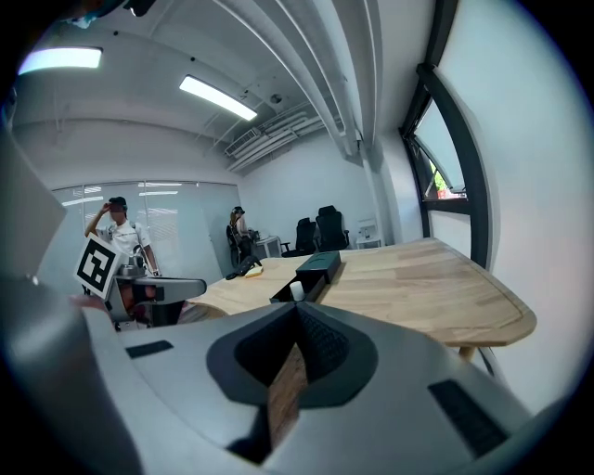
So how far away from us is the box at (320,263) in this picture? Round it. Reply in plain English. Along the camera's viewing axis, the box at (320,263) is 2 feet out.
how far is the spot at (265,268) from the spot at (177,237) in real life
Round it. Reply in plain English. As the crow flies, the spot at (177,237) to the spot at (265,268) is 8 feet.
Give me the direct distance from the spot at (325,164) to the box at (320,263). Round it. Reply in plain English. The 3D distance between the spot at (325,164) and the box at (320,263) comes to 9 feet.
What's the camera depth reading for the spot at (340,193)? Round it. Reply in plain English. The estimated depth of the spot at (340,193) from the camera is 9 feet.
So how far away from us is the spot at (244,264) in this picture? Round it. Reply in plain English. The spot at (244,264) sits 3 feet from the camera.
